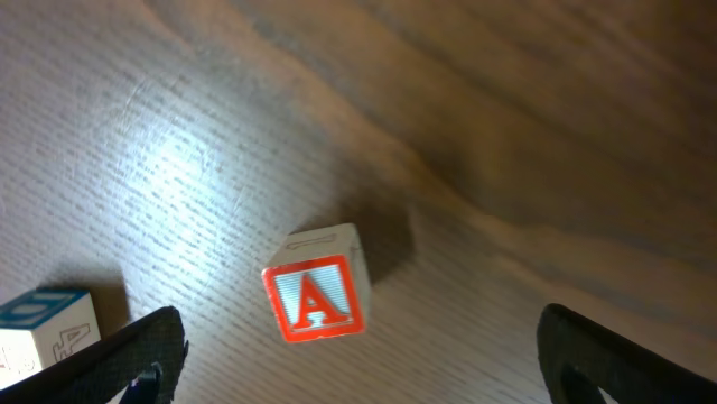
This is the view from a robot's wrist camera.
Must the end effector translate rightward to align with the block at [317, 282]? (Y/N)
N
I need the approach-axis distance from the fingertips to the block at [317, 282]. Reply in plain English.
In the pointing direction, the distance still to close between the jaws and the block at [317, 282] is 27 millimeters.
